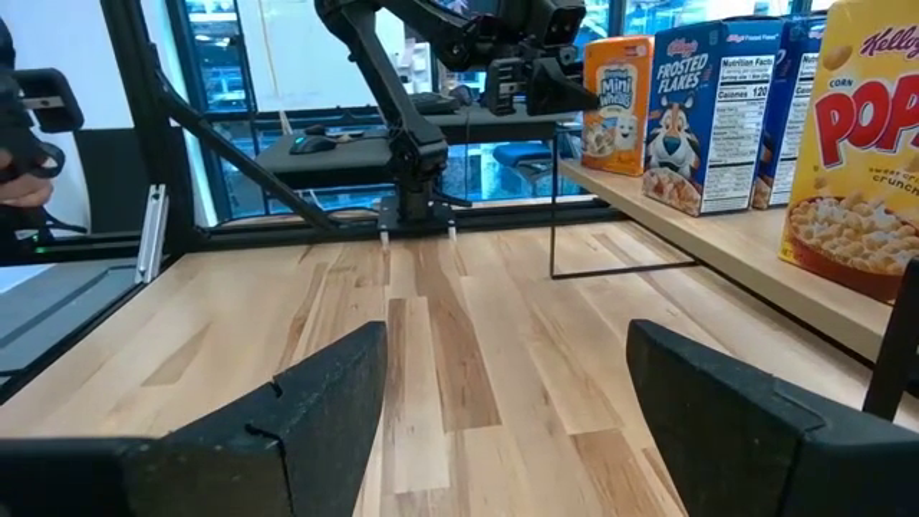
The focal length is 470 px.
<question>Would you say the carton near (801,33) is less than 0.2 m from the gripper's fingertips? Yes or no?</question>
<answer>no</answer>
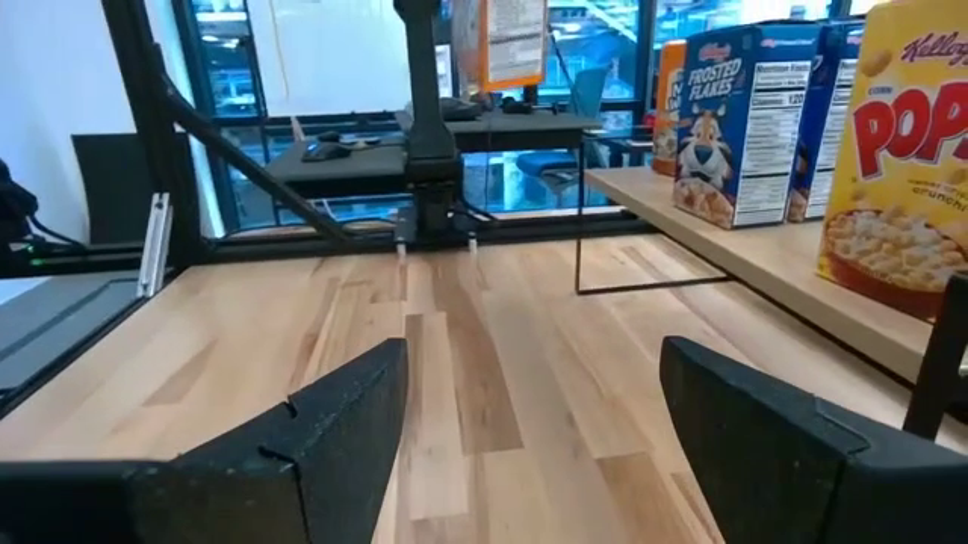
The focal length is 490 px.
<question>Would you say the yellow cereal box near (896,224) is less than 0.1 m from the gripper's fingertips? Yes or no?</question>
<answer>no</answer>
